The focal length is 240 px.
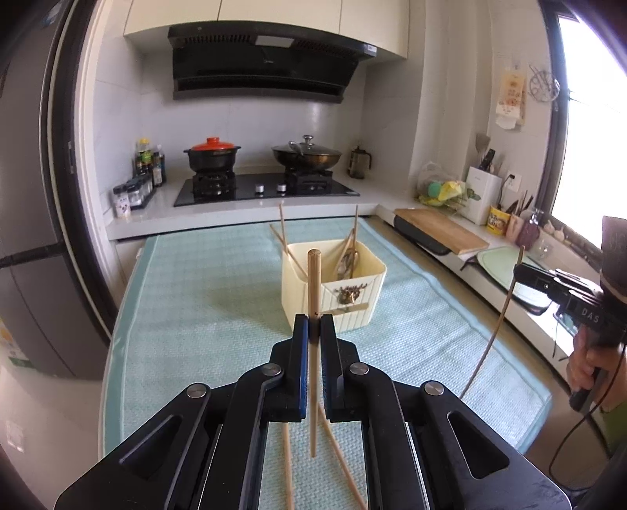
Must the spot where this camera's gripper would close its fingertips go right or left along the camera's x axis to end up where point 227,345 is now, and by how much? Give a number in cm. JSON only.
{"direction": "left", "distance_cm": 14.6}

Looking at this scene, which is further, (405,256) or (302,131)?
(302,131)

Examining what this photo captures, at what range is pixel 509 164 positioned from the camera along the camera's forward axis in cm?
78.7

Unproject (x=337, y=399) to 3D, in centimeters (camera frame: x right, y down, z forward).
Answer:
(0.8, 4.4, 6.7)

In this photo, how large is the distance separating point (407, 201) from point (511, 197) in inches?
21.12

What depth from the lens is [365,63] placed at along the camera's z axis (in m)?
1.073

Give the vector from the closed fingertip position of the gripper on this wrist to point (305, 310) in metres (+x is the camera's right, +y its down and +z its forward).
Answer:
(-0.009, 0.044, 0.244)

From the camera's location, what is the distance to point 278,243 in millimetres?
710

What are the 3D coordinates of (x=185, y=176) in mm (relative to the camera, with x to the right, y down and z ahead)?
(-672, -444, 1119)

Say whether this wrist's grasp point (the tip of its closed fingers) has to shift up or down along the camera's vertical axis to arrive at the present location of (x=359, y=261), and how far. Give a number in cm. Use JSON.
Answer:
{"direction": "up", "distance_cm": 3.1}

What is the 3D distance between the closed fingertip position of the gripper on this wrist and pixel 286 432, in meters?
0.238

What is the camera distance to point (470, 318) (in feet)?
1.592

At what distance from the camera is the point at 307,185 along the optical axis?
3.394 feet

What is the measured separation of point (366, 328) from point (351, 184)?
0.910 meters

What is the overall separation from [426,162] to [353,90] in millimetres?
641

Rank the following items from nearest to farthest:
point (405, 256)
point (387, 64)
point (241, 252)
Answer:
point (241, 252)
point (405, 256)
point (387, 64)

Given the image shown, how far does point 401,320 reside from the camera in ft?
1.555

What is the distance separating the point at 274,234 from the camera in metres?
0.752

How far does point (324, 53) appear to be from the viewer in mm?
841

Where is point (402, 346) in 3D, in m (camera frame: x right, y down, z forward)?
(0.170, 0.162, 0.413)

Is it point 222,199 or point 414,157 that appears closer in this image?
point 222,199

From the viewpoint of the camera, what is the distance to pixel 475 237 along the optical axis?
712 millimetres

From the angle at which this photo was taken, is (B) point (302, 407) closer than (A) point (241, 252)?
Yes

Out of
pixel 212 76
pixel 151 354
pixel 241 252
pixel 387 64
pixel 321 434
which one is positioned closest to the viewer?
pixel 321 434

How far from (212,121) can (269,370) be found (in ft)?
4.289

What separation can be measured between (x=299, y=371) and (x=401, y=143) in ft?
4.008

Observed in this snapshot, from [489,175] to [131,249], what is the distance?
1447 mm
